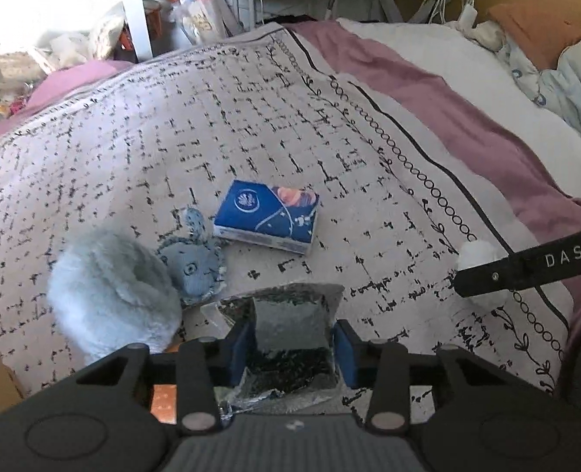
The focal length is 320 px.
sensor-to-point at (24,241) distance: 0.266 m.
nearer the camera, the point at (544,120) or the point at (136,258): The point at (136,258).
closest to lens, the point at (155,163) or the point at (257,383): The point at (257,383).
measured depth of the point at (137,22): 0.524 m.
